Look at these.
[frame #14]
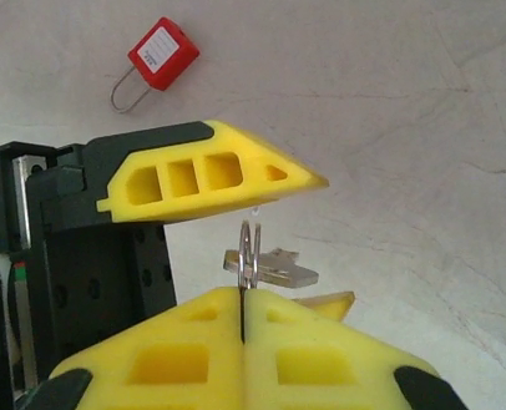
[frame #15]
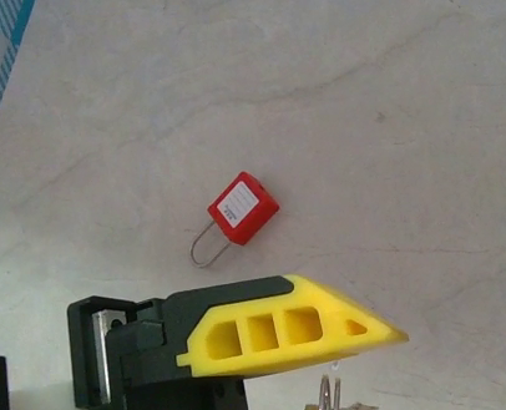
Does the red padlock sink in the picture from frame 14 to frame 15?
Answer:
yes
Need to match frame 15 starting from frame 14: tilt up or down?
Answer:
up
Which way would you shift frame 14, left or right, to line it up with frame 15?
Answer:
right
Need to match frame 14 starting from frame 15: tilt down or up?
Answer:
down
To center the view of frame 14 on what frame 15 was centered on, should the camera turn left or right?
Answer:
left
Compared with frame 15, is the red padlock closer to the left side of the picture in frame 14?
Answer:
yes
